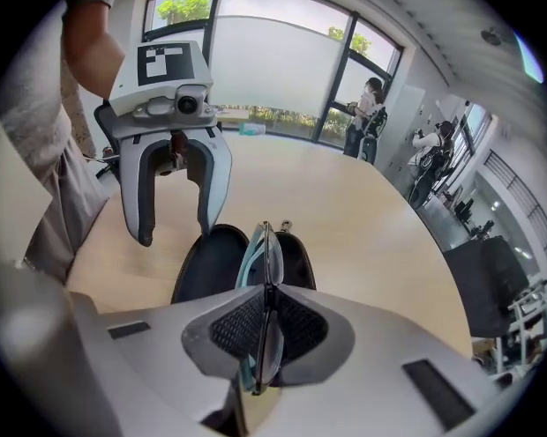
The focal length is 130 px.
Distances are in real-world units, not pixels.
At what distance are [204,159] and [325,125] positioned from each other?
7.951 feet

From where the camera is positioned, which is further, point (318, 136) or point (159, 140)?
point (318, 136)

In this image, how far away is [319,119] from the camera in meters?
1.752

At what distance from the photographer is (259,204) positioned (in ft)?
0.889

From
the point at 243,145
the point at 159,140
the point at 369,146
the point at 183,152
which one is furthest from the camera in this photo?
the point at 369,146

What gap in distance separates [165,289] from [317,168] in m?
0.494

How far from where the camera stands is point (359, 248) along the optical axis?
0.241 metres

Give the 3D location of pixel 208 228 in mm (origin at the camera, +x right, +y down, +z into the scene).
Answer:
(-57, 9, 111)

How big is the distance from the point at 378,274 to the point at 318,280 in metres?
0.133

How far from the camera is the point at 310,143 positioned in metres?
2.027

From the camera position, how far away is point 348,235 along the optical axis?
10.18 inches

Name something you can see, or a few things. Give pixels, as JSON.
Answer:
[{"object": "folded glasses", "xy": [264, 256]}, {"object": "open black case", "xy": [202, 267]}]

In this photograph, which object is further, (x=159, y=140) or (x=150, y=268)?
(x=150, y=268)

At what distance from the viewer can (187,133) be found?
0.361ft

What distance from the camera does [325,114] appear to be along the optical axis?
5.466 ft

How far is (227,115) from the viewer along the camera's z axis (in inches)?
38.44

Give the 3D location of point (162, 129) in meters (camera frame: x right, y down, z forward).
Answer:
(-0.106, -0.086, 0.092)

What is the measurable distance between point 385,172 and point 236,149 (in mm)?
2339
